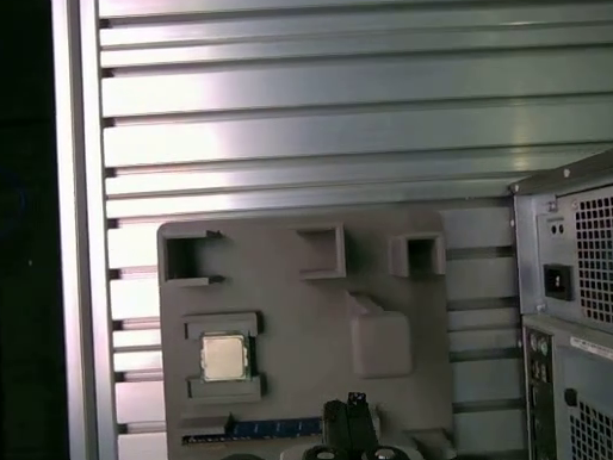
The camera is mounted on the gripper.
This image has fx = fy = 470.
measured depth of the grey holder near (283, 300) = 36 cm
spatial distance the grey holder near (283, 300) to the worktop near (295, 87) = 17 cm
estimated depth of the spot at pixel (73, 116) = 38 cm
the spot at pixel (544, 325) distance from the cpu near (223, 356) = 23 cm
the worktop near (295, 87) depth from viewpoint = 38 cm
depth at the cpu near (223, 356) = 35 cm
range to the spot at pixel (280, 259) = 36 cm
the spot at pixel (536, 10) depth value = 38 cm
